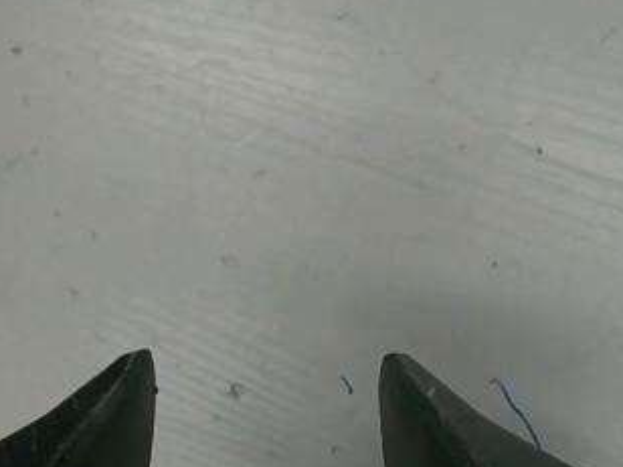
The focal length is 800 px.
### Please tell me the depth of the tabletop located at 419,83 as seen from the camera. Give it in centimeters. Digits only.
20.8

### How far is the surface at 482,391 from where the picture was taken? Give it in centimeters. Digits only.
20.0

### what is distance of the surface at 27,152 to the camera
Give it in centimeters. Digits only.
23.8

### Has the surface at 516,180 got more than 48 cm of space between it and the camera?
No.

